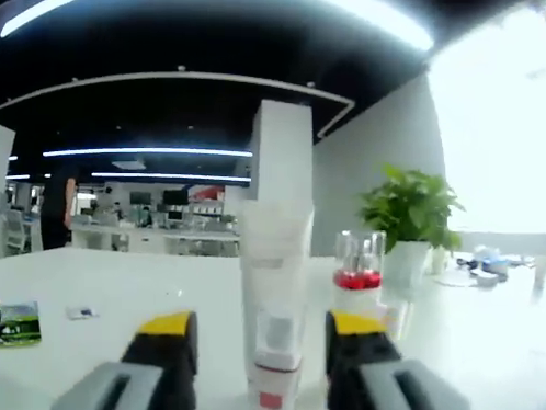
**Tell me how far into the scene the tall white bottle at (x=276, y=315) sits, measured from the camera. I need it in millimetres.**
Estimated at 123 millimetres.

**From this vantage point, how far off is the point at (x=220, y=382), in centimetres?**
18.8 centimetres.

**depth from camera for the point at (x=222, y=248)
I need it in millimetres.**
3058 millimetres or so.

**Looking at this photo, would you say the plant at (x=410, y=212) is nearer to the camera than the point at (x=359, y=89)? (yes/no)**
Yes.

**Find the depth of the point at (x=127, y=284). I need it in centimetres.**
The depth is 49.9 centimetres.

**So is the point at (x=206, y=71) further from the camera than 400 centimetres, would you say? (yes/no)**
No.

